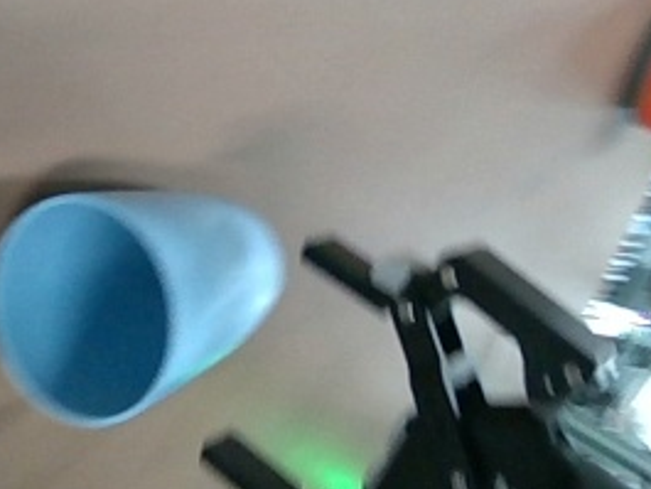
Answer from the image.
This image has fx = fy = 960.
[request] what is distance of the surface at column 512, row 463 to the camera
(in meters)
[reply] Looks like 0.41 m.
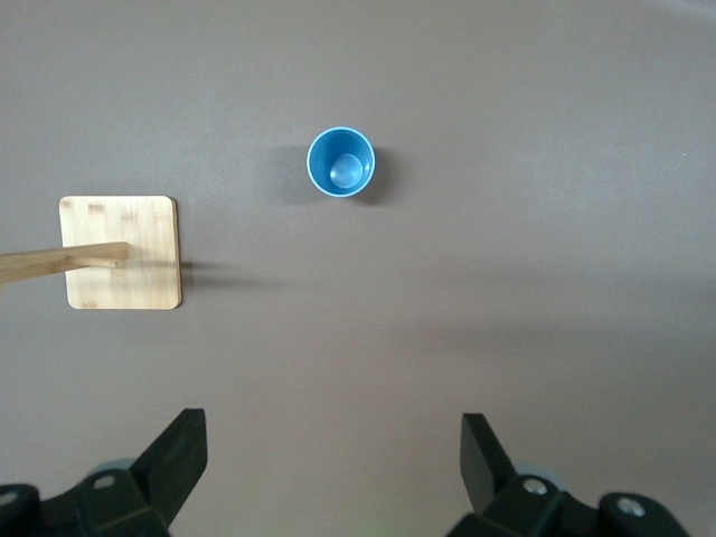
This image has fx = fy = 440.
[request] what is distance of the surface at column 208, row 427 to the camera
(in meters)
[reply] Looks like 0.65 m.
